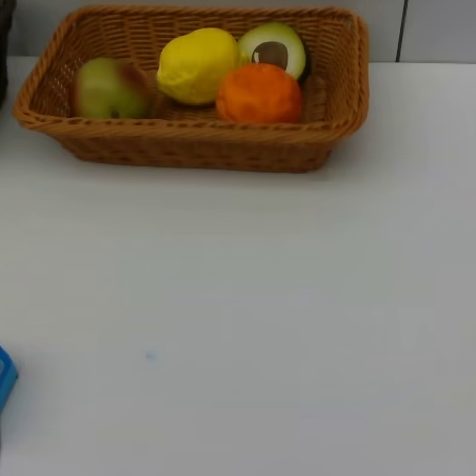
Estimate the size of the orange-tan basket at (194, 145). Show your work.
Physical size: about 29.4 cm
Opposite edges: (22, 86), (369, 90)
Apparent size = sqrt((369 - 22)^2 + (90 - 86)^2) = 347 px
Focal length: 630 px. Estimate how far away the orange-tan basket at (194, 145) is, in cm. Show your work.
Distance = focal length * physical size / apparent size = 630 * 29.4 / 347 = 53.4 cm
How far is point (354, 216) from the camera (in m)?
0.51
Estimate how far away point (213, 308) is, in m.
0.46
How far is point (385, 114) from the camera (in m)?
0.60
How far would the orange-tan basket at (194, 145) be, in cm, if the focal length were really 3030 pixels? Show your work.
Distance = focal length * physical size / apparent size = 3030 * 29.4 / 347 = 256.7 cm
